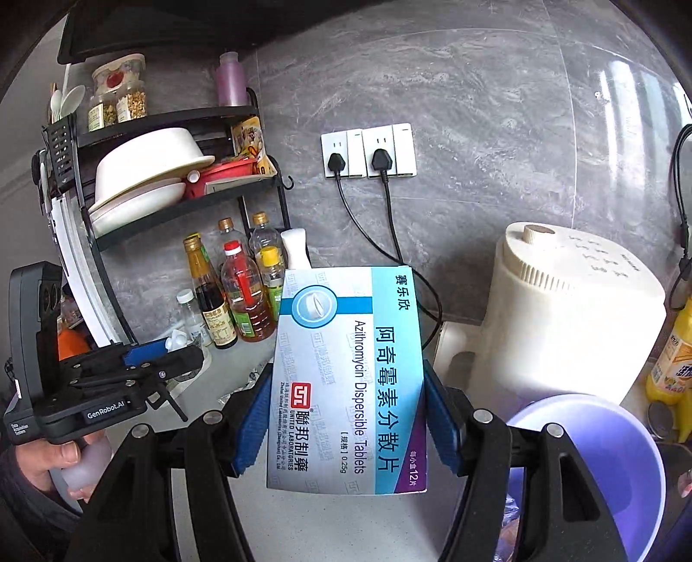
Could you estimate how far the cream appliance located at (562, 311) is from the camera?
14.6 cm

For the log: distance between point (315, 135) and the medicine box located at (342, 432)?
49.6 cm

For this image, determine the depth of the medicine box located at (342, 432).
9.2 cm

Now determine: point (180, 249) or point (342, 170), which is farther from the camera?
Point (180, 249)

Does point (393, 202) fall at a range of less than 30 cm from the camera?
No

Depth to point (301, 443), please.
9.1 cm

